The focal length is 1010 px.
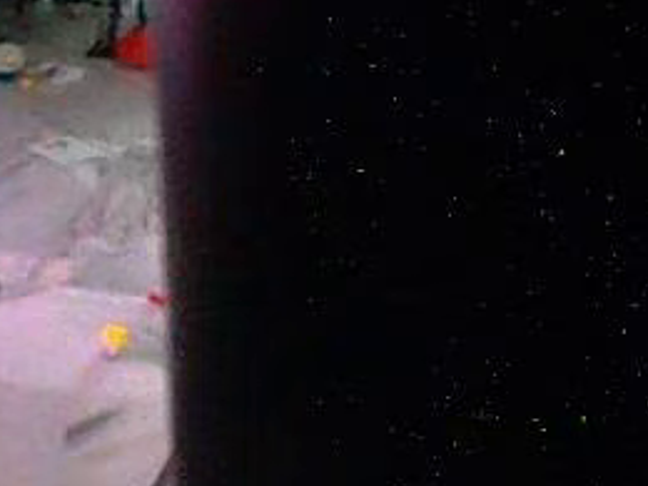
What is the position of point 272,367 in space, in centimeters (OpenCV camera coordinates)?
(-0.3, 0.7, 5.4)

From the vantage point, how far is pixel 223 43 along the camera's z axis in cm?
4.9

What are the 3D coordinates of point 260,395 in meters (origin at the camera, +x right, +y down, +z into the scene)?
(-0.004, 0.008, 0.055)

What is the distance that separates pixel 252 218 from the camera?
51mm

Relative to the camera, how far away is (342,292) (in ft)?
0.174

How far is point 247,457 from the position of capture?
5.6cm

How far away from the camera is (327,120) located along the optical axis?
0.165 ft

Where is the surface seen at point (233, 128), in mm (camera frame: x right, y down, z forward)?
(-4, -6, 50)

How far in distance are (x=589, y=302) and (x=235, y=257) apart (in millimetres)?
19

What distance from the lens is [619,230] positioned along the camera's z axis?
52 mm

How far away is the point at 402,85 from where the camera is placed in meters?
0.050

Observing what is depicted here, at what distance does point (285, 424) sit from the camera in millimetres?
56

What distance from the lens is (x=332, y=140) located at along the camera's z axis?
0.051 m
